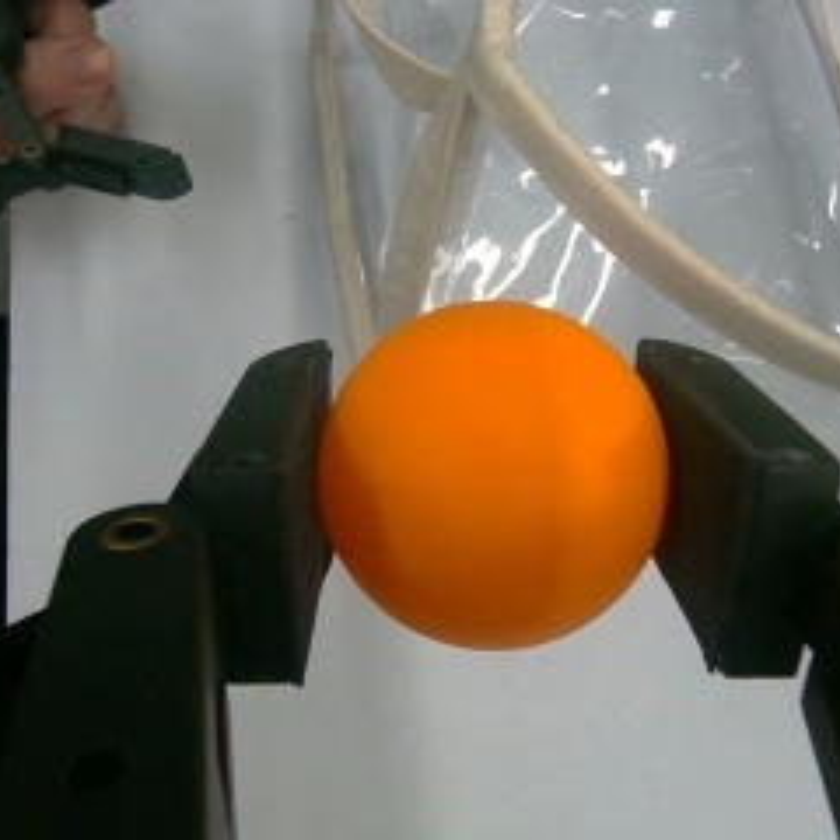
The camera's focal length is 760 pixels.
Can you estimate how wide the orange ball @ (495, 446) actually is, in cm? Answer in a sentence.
In reality, the orange ball @ (495, 446) is 4.2 cm wide.
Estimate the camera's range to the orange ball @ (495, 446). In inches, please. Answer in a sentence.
The camera is separated from the orange ball @ (495, 446) by 3.4 in.
